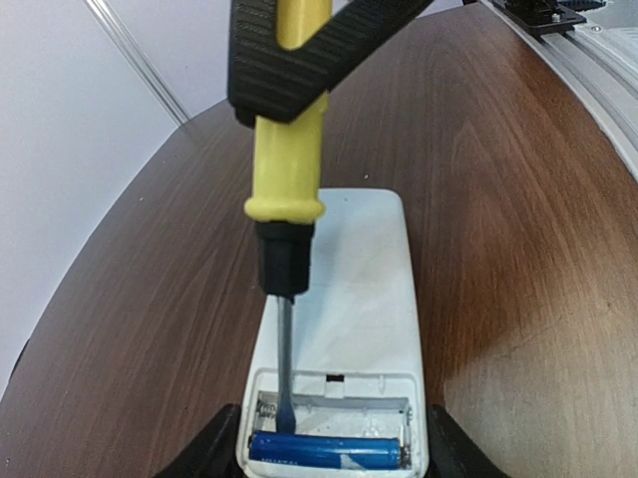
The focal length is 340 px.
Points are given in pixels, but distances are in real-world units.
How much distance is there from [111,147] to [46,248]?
25.9 cm

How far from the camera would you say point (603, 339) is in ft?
0.288

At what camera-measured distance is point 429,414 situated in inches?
3.33

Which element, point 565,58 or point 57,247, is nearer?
point 565,58

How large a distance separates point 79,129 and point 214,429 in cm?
71.6

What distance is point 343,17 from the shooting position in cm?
6.3

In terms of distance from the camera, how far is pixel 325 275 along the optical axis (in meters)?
0.123

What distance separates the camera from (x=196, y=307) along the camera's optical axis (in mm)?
208

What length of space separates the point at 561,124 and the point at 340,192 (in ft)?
0.475

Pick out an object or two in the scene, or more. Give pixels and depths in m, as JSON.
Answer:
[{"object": "screwdriver", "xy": [287, 149], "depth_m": 0.073}, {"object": "white remote control", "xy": [349, 289], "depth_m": 0.117}]

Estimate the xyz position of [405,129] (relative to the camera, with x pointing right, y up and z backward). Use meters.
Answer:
(0.057, 0.087, -0.231)

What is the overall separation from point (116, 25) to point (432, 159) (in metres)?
0.841

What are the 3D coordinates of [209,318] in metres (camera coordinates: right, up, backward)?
(-0.072, -0.043, -0.194)

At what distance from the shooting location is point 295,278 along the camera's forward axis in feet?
0.263

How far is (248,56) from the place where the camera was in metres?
0.064

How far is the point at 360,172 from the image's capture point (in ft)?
0.722

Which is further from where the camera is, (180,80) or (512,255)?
(180,80)

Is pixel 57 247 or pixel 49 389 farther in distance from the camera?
pixel 57 247
